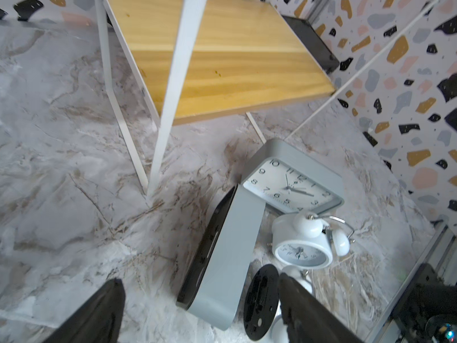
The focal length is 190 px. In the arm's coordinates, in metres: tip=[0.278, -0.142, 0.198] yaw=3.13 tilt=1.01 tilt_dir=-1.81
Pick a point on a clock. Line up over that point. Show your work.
Clock: pixel (295, 183)
Going straight down, the gripper lands at: (153, 289)
Offset right in the image ≈ 0.197 m
Offset up in the image ≈ 0.139 m
Image right, in the arm's axes = (cos(yaw), sin(yaw)) = (cos(3.13), sin(3.13)) = (-1.000, 0.012)
Image up, in the arm's axes = (-sin(yaw), cos(yaw)) = (-0.012, -1.000)
Move = offset right * image right + offset up * image up = 0.197 * (-1.000, 0.012) + 0.139 * (-0.012, -1.000) = (-0.199, -0.137) m
Target = tip + move = (0.278, -0.142) + (-0.199, -0.137) = (0.079, -0.279) m
Distance to move = sqrt((-0.199)^2 + (-0.137)^2) = 0.242 m
Lined up before moving (within 0.02 m)? 0.242 >= 0.02, so no
